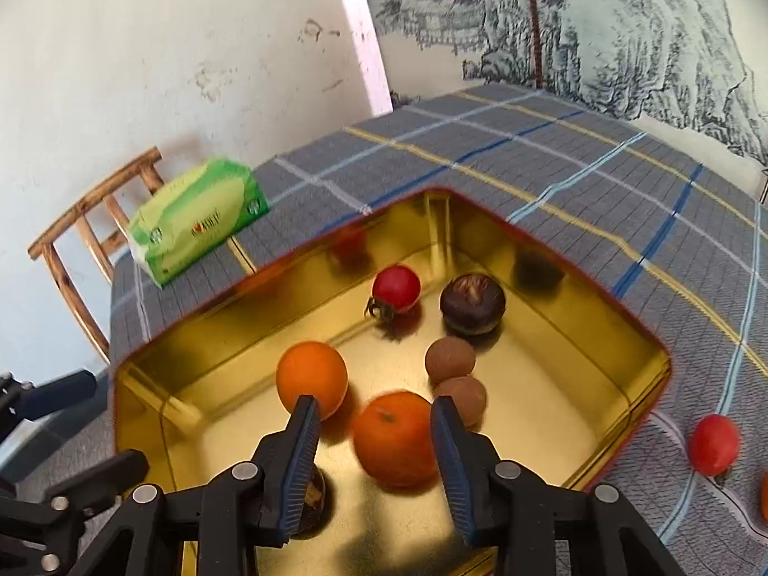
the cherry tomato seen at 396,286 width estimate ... 26 millimetres
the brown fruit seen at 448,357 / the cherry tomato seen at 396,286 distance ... 53 millimetres
